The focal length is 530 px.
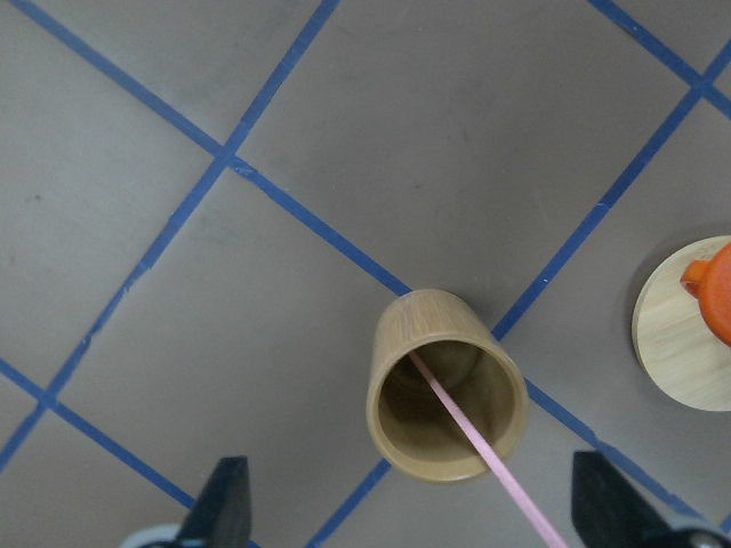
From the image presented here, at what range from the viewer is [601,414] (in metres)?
0.40

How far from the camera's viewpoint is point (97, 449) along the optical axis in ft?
1.36

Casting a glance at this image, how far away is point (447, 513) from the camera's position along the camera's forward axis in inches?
16.24

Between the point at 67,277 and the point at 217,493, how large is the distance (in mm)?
338

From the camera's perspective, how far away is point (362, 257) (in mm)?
385

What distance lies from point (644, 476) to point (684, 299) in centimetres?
14.1

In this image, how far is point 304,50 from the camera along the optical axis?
0.37 metres

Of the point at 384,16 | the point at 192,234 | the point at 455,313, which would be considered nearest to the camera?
the point at 455,313

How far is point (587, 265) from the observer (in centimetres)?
38.0

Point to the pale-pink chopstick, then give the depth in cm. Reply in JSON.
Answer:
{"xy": [487, 454], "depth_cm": 26.6}

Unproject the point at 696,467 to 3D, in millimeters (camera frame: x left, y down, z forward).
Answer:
(-246, 150, 399)

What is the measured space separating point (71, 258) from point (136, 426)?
5.44 inches

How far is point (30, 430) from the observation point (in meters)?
0.42

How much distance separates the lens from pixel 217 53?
0.37m

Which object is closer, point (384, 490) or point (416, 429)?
point (416, 429)

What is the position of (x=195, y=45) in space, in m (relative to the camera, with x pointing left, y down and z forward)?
(0.123, -0.158, 0.369)

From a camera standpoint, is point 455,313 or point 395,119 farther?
point 395,119

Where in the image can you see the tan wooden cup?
[449, 381]

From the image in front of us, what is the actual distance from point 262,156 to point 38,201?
17.1 centimetres
